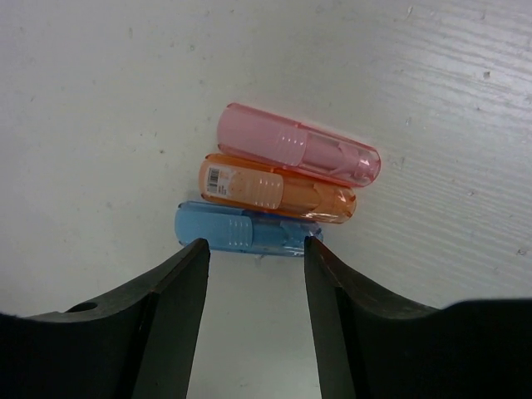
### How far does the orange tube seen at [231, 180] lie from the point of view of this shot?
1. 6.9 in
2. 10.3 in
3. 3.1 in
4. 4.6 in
1. 6.9 in

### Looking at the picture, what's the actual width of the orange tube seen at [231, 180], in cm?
2.3 cm

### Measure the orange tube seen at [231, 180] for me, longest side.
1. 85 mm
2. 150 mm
1. 85 mm

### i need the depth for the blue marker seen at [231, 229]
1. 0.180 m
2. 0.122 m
1. 0.180 m

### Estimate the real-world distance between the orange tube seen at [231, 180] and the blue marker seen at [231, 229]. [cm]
2.6 cm

